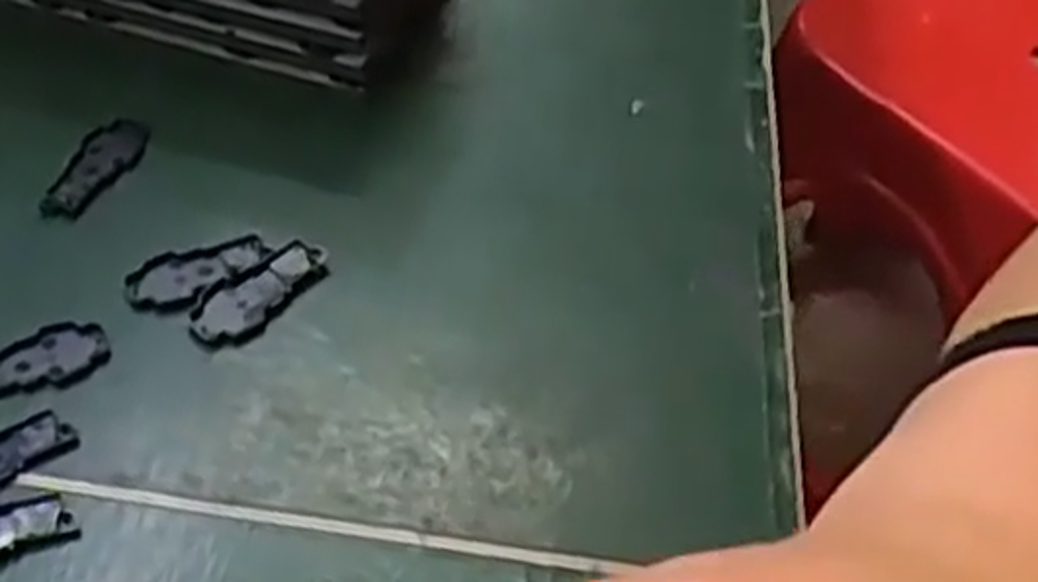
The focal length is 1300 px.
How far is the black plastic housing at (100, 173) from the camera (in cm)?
37.2
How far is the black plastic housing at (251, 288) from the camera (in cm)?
33.8
